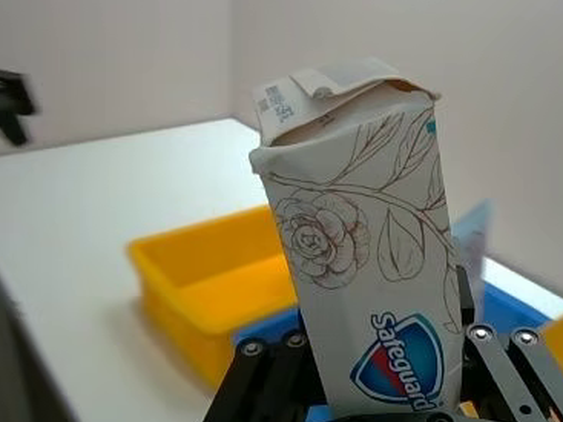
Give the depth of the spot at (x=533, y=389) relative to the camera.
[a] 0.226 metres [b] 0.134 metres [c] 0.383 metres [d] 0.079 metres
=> [b] 0.134 metres
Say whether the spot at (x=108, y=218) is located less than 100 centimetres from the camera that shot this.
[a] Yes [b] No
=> [a] Yes
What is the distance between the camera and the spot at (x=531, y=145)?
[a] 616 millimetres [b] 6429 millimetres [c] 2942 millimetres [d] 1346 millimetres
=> [a] 616 millimetres
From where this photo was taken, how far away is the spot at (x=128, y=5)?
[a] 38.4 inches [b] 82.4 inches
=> [a] 38.4 inches
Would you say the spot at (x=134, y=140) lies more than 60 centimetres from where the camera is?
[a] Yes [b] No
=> [a] Yes
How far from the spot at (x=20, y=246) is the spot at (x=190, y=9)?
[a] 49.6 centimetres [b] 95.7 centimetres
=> [a] 49.6 centimetres
